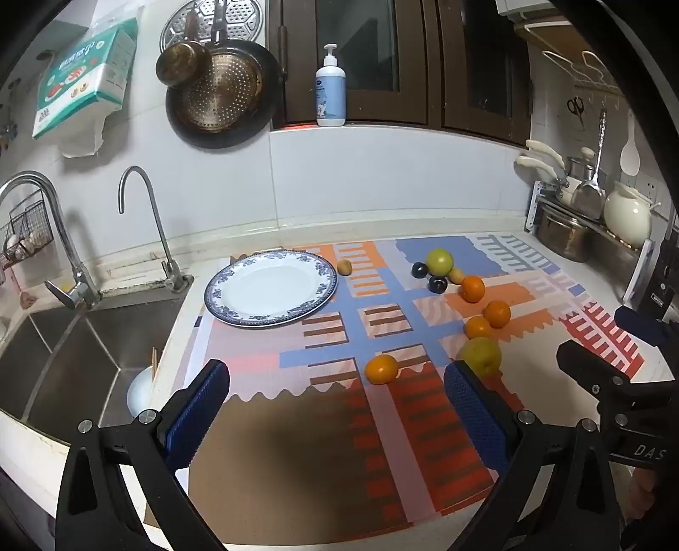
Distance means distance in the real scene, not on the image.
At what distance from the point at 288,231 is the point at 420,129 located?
376 millimetres

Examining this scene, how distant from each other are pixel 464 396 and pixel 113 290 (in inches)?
26.89

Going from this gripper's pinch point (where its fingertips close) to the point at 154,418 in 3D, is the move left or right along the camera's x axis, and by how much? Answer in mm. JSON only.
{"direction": "left", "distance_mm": 58}

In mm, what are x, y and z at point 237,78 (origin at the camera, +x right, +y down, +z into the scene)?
(-170, -358, 314)

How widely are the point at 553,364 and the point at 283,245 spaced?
54.0cm

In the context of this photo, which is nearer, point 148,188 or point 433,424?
point 433,424

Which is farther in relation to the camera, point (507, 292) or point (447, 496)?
point (507, 292)

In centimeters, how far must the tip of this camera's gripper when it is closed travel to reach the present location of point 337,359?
17.2

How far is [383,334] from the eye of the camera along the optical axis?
12.88 inches

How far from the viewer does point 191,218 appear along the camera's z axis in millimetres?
481

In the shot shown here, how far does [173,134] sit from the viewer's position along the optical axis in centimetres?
37.2

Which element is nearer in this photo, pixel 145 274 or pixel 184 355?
pixel 184 355

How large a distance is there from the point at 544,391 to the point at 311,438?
0.899ft

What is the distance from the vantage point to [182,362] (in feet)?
0.941

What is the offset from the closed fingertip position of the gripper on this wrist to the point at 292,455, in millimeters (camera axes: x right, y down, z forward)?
(-40, 116, 67)

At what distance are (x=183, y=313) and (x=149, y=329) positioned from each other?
125 millimetres

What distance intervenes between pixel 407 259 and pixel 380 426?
0.341 m

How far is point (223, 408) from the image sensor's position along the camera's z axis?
23.7cm

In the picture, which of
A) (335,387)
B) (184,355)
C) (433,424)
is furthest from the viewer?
(184,355)

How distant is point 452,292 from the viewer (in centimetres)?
39.6

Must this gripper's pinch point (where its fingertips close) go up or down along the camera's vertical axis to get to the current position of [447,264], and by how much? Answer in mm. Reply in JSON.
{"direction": "up", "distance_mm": 75}

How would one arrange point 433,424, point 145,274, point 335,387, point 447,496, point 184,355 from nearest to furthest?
point 447,496 → point 433,424 → point 335,387 → point 184,355 → point 145,274

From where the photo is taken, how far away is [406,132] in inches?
18.34

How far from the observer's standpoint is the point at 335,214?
54.7cm

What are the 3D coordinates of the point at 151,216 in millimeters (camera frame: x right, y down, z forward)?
(-407, -157, 453)

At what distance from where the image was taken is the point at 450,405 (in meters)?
0.232

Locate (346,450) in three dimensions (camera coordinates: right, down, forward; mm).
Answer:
(9, 146, 202)
